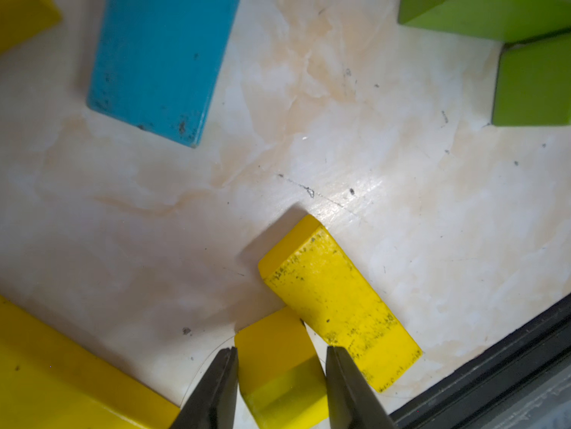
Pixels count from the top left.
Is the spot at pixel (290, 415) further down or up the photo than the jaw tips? In the photo, the spot at pixel (290, 415) appears further down.
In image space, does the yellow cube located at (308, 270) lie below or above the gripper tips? In the photo, the yellow cube located at (308, 270) is above the gripper tips.
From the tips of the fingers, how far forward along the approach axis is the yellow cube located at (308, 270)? Ignoring sideways offset, the yellow cube located at (308, 270) is ahead of the fingertips along the tool axis by 0.017 metres.
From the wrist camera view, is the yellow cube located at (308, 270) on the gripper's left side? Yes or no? no
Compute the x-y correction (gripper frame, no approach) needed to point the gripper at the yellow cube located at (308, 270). In the gripper frame, pointing the fingers straight at the yellow cube located at (308, 270) calls for a shift of 0.011 metres to the right and 0.027 metres up.
